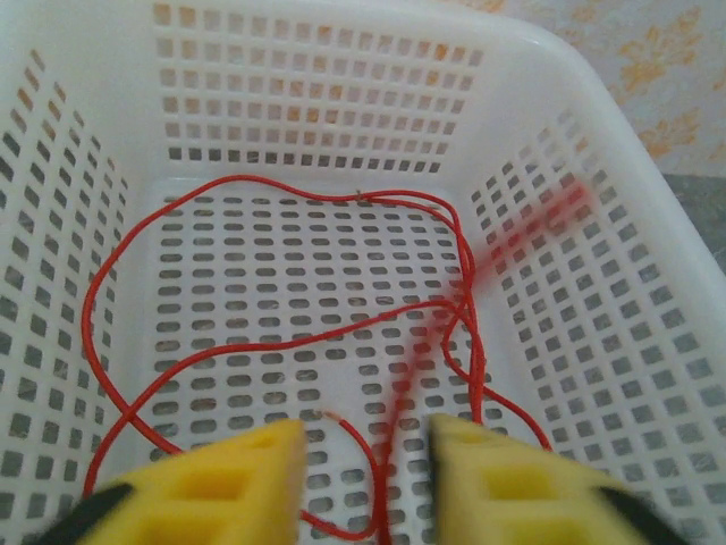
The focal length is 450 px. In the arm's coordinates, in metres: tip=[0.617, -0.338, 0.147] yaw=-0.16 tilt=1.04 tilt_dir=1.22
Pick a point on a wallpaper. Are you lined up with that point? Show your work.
Wallpaper: pixel (656, 51)
Going straight down, the gripper lands at: (284, 494)
Error right in the picture ≈ 0.198 m
Error up in the picture ≈ 0.245 m
Picture right, in the arm's axes = (cos(yaw), sin(yaw)) = (cos(-0.16), sin(-0.16)) = (0.987, -0.159)
Picture up, in the arm's axes = (-sin(yaw), cos(yaw)) = (0.159, 0.987)
Move = error right × picture right + error up × picture up = 0.198 × (0.987, -0.159) + 0.245 × (0.159, 0.987) = (0.234, 0.210) m
Goal = tip + move = (0.617, -0.338) + (0.234, 0.210) = (0.851, -0.128) m
Distance to move = √(0.234² + 0.210²) = 0.314 m
Lined up (within 0.02 m)? 0.314 ≥ 0.02, so no
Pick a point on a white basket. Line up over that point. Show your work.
White basket: pixel (137, 101)
Going straight down, the gripper lands at: (284, 494)
Error right in the picture ≈ -0.091 m
Error up in the picture ≈ 0.161 m
Picture right, in the arm's axes = (cos(yaw), sin(yaw)) = (cos(-0.16), sin(-0.16)) = (0.987, -0.159)
Picture up, in the arm's axes = (-sin(yaw), cos(yaw)) = (0.159, 0.987)
Move = error right × picture right + error up × picture up = -0.091 × (0.987, -0.159) + 0.161 × (0.159, 0.987) = (-0.064, 0.173) m
Goal = tip + move = (0.617, -0.338) + (-0.064, 0.173) = (0.553, -0.165) m
Distance to move = √((-0.064)² + 0.173²) = 0.184 m
Lined up to begin with (within 0.02 m)? 0.184 ≥ 0.02, so no
